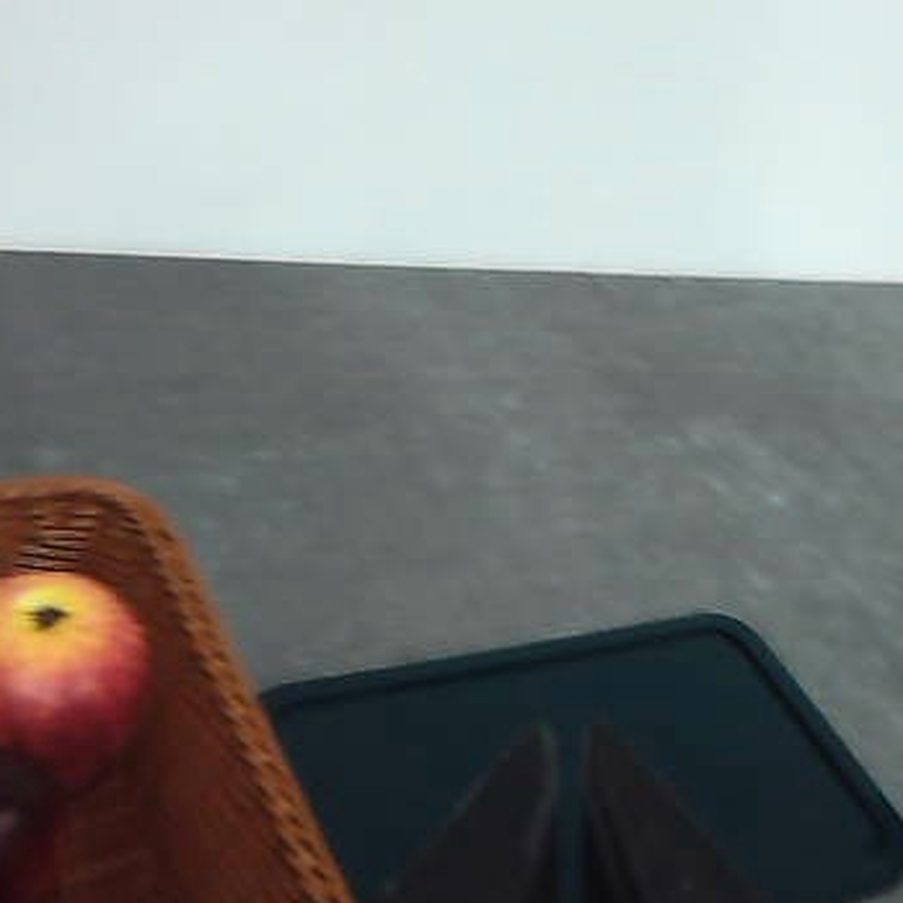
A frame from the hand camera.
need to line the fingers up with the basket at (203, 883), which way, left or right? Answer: Left.
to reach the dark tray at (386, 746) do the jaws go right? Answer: No.
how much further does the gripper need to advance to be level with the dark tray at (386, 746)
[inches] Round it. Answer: 12 in.
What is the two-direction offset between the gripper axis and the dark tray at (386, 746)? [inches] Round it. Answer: 3 in left, 8 in down.
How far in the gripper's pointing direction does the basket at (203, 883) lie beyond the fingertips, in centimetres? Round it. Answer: 21 cm.
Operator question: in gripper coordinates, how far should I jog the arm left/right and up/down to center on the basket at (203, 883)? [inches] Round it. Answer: 5 in left, 8 in down.
